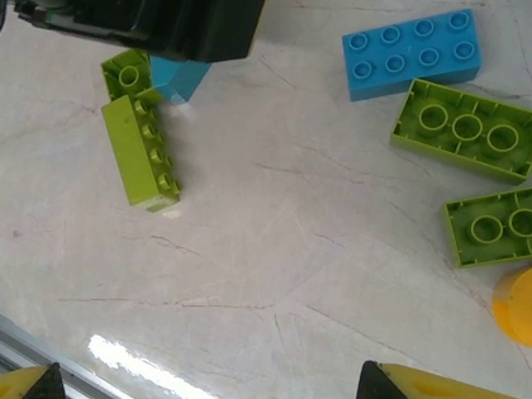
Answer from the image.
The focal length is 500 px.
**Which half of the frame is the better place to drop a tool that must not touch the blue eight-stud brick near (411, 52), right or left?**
Left.

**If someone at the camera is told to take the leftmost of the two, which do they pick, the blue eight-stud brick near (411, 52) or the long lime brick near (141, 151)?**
The long lime brick.

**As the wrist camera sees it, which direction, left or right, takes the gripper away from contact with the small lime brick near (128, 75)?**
Right.

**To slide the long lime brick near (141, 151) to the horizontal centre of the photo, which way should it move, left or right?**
Right.

